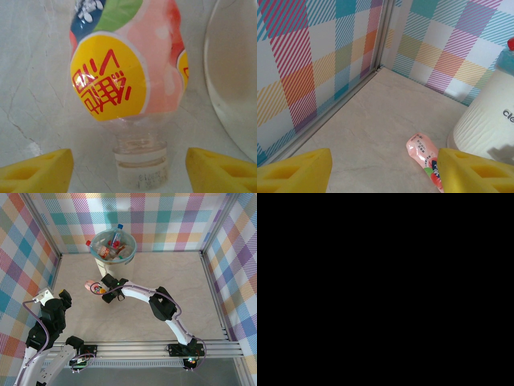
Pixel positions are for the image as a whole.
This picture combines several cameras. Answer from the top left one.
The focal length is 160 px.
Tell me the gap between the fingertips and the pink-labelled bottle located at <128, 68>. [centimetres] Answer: 5.4 centimetres.
